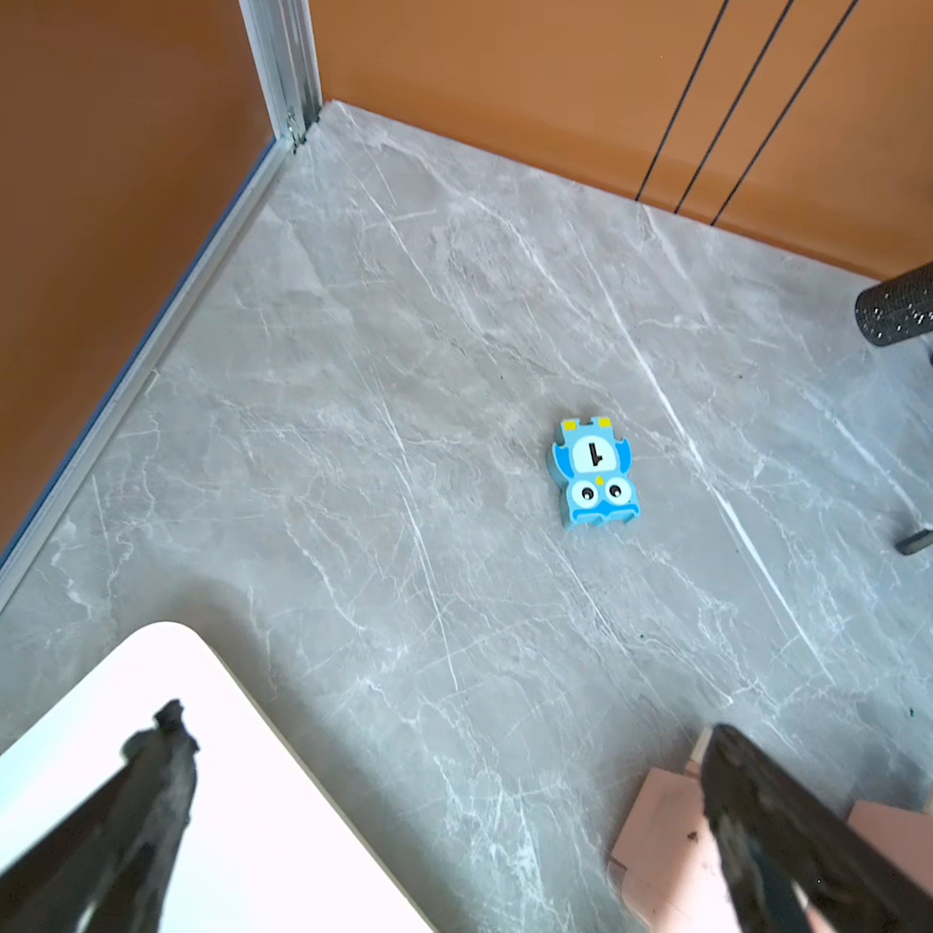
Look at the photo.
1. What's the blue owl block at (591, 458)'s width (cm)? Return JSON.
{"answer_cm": 5.2}
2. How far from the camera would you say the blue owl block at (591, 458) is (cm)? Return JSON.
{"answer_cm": 35.4}
